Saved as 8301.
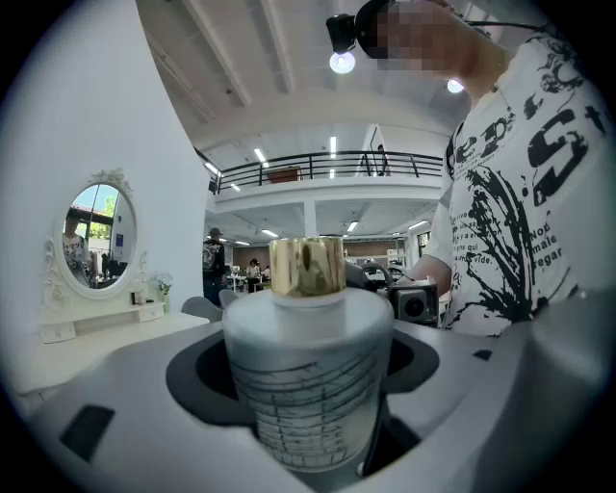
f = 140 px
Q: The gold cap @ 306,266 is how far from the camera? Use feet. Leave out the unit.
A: 0.2
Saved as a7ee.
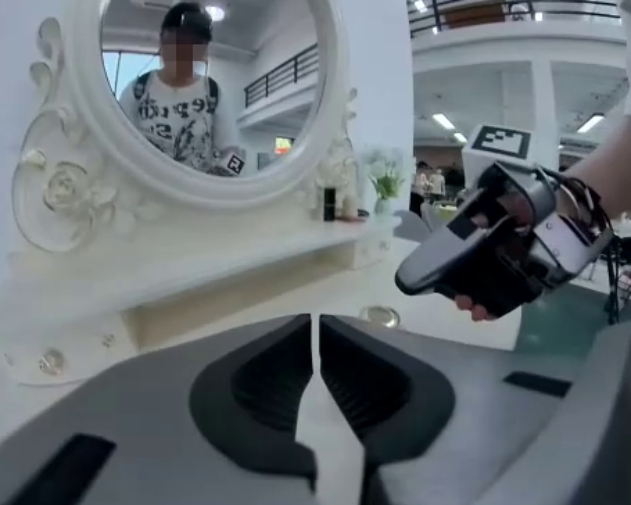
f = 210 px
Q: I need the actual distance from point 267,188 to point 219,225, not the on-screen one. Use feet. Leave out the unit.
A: 0.3
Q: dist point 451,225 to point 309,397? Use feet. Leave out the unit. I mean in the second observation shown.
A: 0.7
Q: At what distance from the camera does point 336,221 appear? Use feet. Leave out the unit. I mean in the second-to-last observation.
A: 14.6
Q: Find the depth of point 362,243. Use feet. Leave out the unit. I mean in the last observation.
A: 1.4
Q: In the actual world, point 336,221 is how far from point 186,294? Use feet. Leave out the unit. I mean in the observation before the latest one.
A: 13.5
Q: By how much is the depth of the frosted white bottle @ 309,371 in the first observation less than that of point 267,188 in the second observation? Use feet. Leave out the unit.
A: 1.0
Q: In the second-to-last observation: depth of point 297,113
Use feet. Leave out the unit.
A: 10.4
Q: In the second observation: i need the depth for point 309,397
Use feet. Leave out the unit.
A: 0.6
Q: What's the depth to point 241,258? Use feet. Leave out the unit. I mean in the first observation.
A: 20.9
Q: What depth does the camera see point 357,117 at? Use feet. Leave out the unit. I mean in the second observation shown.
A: 1.6
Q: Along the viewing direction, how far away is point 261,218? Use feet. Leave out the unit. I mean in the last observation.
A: 1.3
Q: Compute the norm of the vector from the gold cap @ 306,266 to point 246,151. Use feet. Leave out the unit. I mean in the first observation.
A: 19.6
